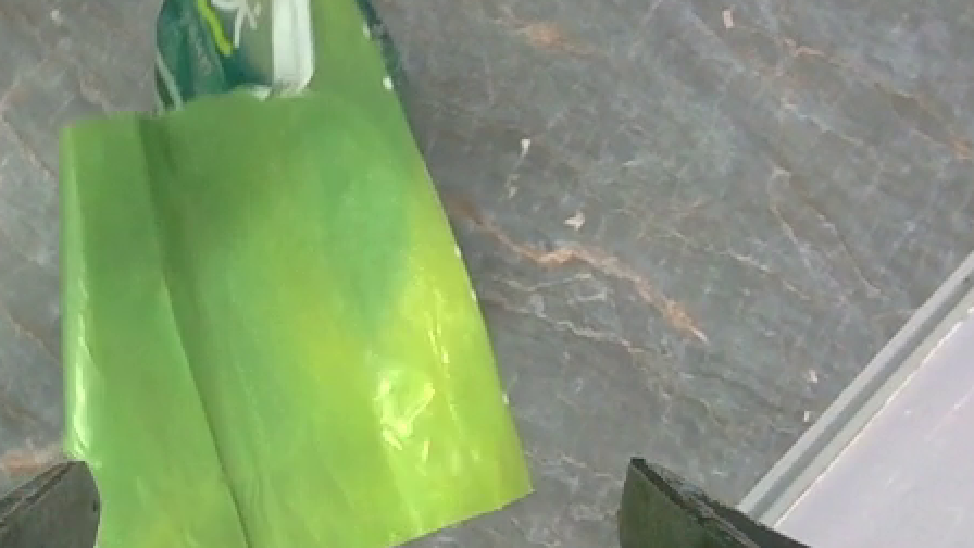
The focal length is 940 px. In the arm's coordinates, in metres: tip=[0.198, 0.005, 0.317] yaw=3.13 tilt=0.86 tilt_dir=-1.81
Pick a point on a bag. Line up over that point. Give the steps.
Bag: pixel (277, 331)
Where the gripper would land: (266, 428)
Offset right in the picture ~ 0.004 m
Offset up in the picture ~ 0.024 m
Picture right, in the arm's axes = (cos(yaw), sin(yaw)) = (cos(3.13), sin(3.13)) = (-1.000, 0.012)
Picture up, in the arm's axes = (-sin(yaw), cos(yaw)) = (-0.012, -1.000)
Move = offset right * picture right + offset up * picture up = 0.004 * (-1.000, 0.012) + 0.024 * (-0.012, -1.000) = (-0.004, -0.024) m
New position = tip + move = (0.198, 0.005) + (-0.004, -0.024) = (0.194, -0.019) m
Length of the move = sqrt((-0.004)**2 + (-0.024)**2) = 0.024 m
Already lined up (within 0.02 m)? 0.024 >= 0.02, so no
